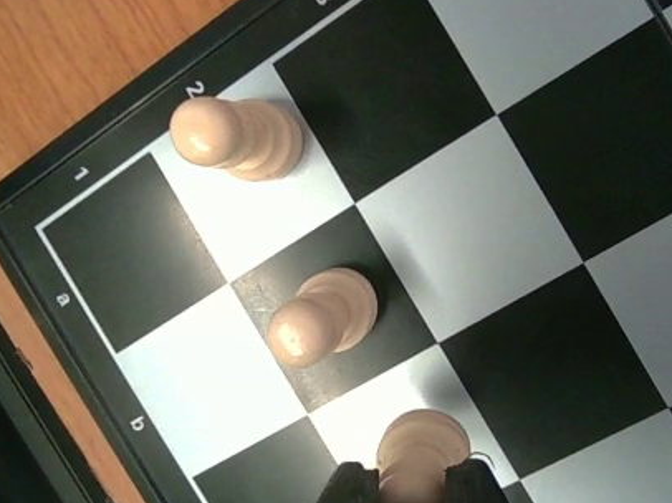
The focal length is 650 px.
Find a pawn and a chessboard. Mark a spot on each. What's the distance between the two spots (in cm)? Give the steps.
Pawn: pixel (250, 138), depth: about 10.8 cm
Chessboard: pixel (614, 113), depth: about 11.5 cm
Offset across the image: about 6.3 cm
Depth offset = 11.5 - 10.8 = 0.7 cm
Distance = sqrt(offset across the image^2 + depth offset^2) = sqrt(6.3^2 + 0.7^2) = 6.3 cm
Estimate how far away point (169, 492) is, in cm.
14.3
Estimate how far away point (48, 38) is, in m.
0.150
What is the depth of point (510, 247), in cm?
12.2
